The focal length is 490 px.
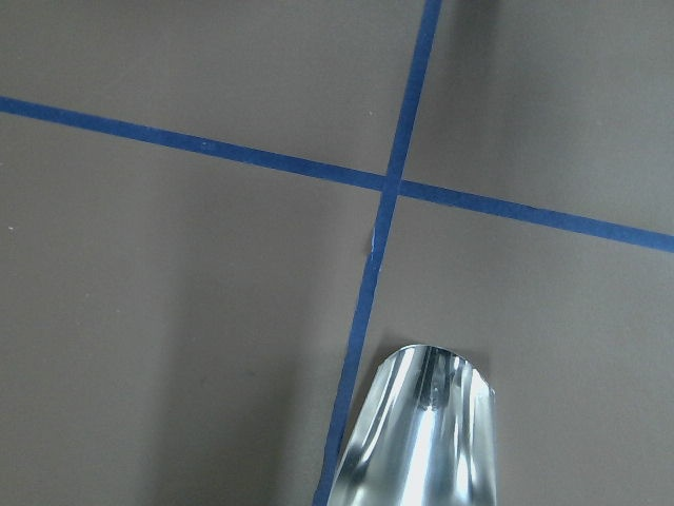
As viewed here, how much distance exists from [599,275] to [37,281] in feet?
1.202

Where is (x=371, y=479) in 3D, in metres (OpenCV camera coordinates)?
(0.020, 0.140, 0.299)

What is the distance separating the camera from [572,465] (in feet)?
1.018

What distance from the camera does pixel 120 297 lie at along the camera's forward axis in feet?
1.062

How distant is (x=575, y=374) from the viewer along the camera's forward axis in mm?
307

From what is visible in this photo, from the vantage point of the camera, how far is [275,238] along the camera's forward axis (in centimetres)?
31.5

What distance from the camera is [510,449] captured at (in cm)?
31.2

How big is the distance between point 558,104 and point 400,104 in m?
0.097

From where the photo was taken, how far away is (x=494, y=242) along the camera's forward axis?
1.005 ft

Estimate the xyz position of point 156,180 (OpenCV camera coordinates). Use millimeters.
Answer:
(-119, -46, 318)

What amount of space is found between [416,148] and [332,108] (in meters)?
0.059

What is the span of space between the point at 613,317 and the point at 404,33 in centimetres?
22.0

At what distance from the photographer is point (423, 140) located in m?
0.306

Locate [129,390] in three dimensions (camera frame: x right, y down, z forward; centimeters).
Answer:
(-14.0, 9.3, 32.7)

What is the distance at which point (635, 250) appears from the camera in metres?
0.301

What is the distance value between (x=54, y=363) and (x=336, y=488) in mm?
206

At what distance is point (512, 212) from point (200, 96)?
0.212m

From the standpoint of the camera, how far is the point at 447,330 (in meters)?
0.311

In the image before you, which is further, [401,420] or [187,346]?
[187,346]

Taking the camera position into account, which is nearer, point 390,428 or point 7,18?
point 390,428
